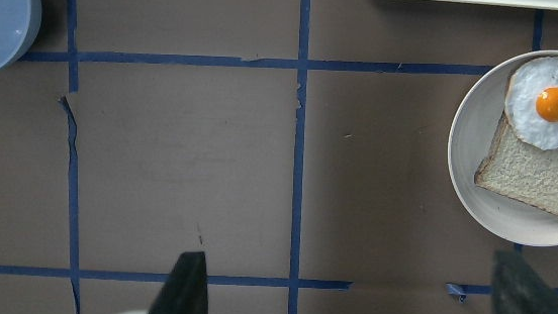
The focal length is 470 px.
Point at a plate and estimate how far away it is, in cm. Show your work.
Position in the image: (523, 224)
Edges: (538, 51), (538, 245)
Apparent size = 245 − 51 = 194 px
Actual size ≈ 19.7 cm
Depth = focal length × actual size ÷ apparent size = 470 × 19.7 ÷ 194 = 47.7 cm
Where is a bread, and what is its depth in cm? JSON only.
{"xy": [550, 180], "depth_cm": 47.7}
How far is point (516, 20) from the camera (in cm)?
48.2
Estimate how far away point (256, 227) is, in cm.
50.5
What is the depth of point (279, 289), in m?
0.511
